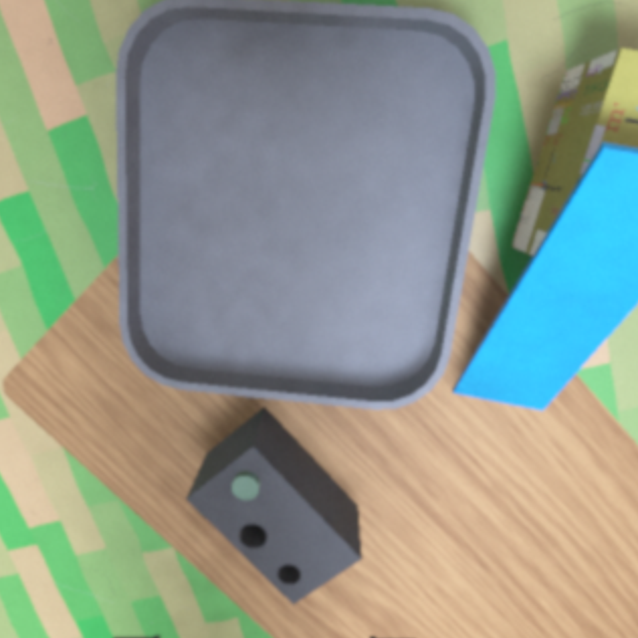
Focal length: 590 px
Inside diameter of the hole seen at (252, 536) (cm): 1.9
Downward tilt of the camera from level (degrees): 76
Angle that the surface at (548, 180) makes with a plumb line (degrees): 0
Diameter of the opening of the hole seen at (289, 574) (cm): 1.6
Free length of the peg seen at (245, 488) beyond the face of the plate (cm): 0.7
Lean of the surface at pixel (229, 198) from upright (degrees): 90
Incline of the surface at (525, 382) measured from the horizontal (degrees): 35
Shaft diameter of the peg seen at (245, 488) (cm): 1.7
